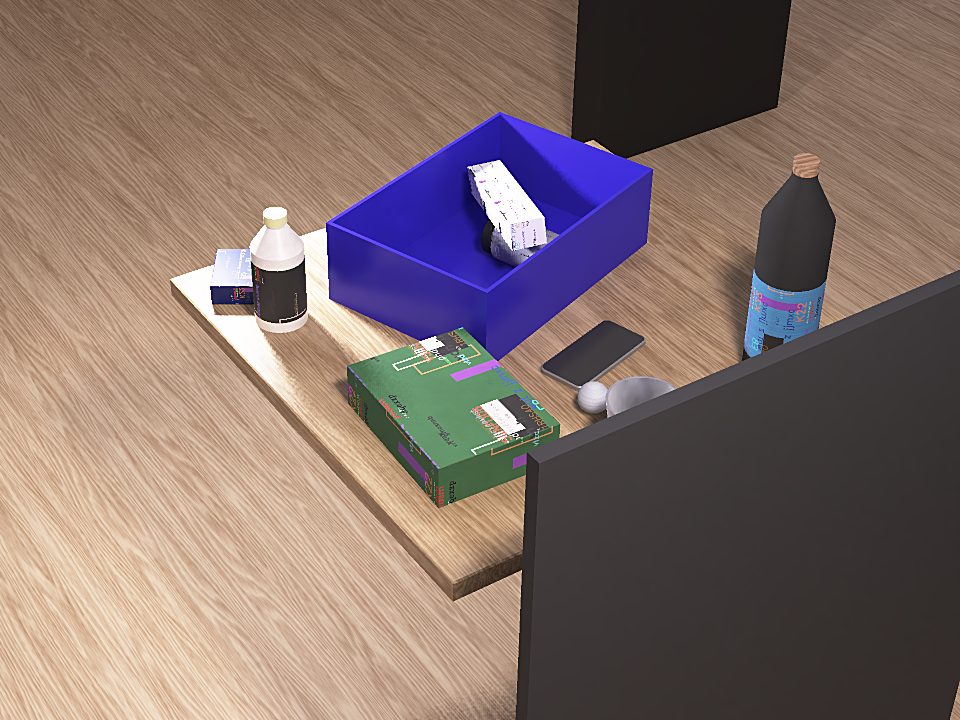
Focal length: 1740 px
The distance from the camera to the box located at (449, 415) is 6.7ft.
The phone located at (593, 355) appears at a camera distance of 7.3ft.
The camera's distance to pixel (617, 692) comes out to 6.2ft.
